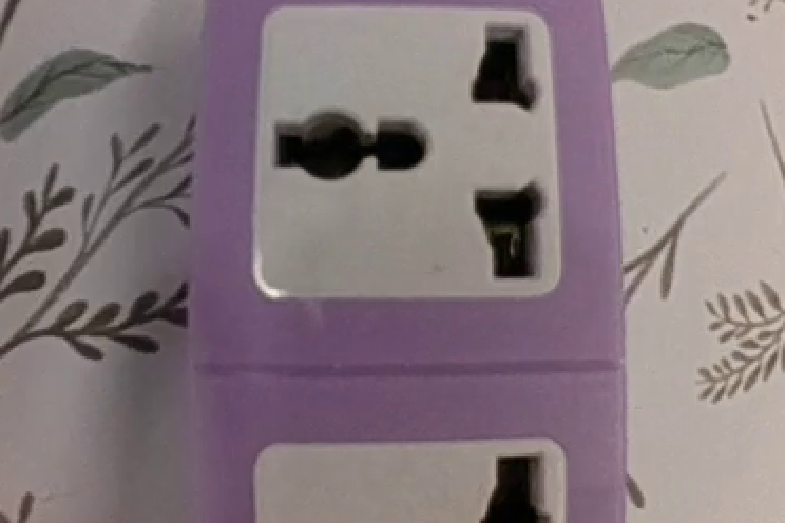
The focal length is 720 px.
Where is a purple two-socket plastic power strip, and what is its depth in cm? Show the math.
Pixel: (408, 344)
Endpoints: (190, 328), (621, 328)
Apparent span = 621 - 190 = 431 px
Actual span ≈ 4.9 cm
Distance = focal length · actual span / apparent span = 720 · 4.9 / 431 = 8.2 cm
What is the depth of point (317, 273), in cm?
7.8
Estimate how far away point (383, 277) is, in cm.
7.8
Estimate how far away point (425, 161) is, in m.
0.081
